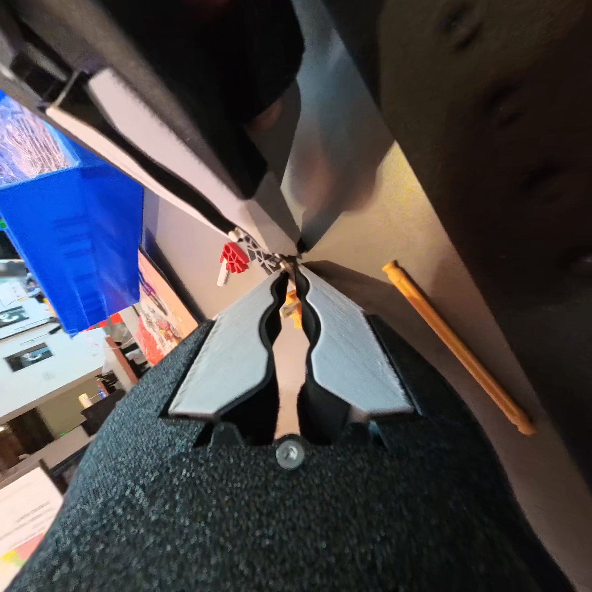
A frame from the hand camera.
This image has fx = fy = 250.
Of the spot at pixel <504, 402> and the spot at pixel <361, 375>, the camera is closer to the spot at pixel <361, 375>.
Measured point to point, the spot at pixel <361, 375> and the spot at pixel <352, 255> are 0.069 m apart.
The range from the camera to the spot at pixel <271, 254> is 0.138 m.
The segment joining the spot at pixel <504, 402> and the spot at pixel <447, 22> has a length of 0.126 m.
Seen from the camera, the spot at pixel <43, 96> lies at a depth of 0.075 m.
